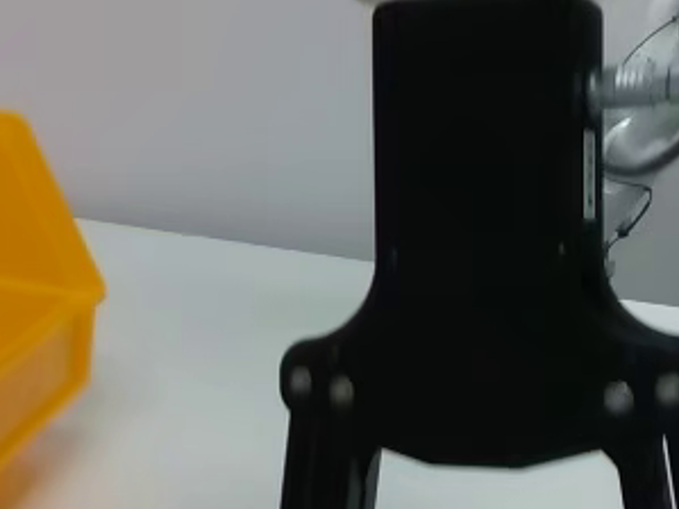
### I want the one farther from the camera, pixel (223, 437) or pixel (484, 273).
As for pixel (223, 437) and pixel (484, 273), the farther away is pixel (223, 437).

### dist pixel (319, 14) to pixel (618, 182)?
Straight-line distance, pixel (319, 14) to pixel (618, 182): 1249 mm.

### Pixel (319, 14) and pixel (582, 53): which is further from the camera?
Of pixel (319, 14) and pixel (582, 53), the camera is farther from pixel (319, 14).

